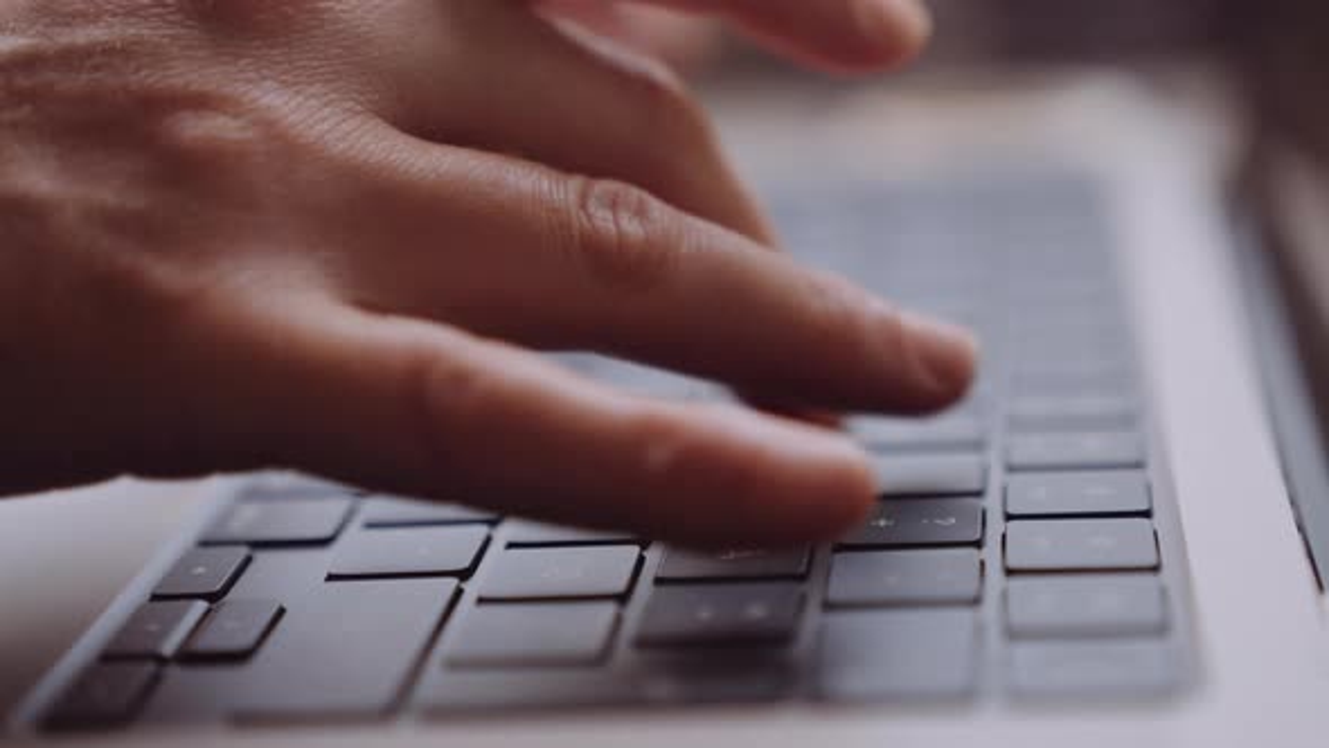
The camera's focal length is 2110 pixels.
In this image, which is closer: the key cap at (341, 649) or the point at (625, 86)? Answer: The key cap at (341, 649) is nearer.
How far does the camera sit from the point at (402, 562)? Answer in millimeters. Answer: The point at (402, 562) sits about 241 mm away.
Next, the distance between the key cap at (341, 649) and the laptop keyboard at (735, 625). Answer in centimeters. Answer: approx 4.2 cm
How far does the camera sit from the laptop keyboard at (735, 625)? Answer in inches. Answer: Approximately 8.6 in.
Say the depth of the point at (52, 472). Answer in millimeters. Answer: It's 232 mm away.
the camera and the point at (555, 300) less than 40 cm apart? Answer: yep
